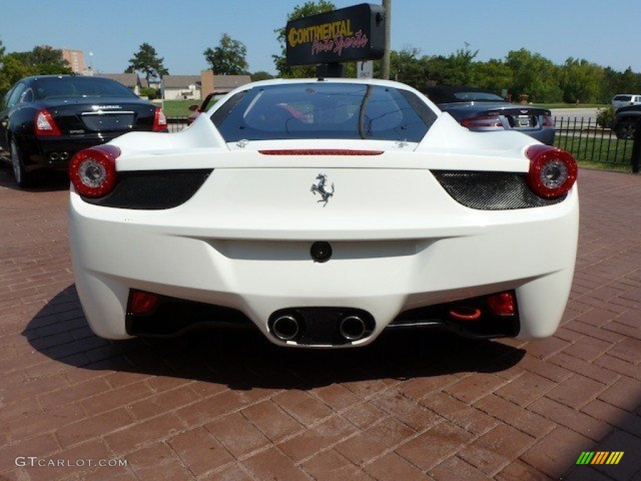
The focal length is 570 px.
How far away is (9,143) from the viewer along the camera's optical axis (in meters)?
8.62

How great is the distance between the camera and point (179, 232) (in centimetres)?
216

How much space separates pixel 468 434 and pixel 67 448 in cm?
152

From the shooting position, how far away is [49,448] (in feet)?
6.91

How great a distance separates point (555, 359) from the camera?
2859mm

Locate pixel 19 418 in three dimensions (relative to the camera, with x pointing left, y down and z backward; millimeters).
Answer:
(1237, 728, -2322)

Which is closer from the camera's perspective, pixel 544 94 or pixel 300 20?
pixel 300 20

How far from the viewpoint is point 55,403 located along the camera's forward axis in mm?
2432

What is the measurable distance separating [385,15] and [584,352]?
14213 mm

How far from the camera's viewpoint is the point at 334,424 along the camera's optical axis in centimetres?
226

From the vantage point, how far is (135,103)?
8047mm

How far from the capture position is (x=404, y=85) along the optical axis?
12.0ft

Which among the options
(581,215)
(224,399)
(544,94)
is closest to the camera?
(224,399)

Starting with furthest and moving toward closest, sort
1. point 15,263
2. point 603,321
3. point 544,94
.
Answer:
1. point 544,94
2. point 15,263
3. point 603,321

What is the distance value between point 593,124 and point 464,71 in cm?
3759

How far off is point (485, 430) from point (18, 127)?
25.1ft

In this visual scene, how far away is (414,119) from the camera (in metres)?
2.89

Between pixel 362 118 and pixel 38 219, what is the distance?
16.4 feet

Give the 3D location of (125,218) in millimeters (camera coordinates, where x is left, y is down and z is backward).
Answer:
(769, -85, -2230)

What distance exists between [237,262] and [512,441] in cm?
125

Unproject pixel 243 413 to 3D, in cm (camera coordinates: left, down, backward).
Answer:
(32, 71, -235)

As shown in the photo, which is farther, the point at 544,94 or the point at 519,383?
the point at 544,94

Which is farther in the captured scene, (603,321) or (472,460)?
(603,321)
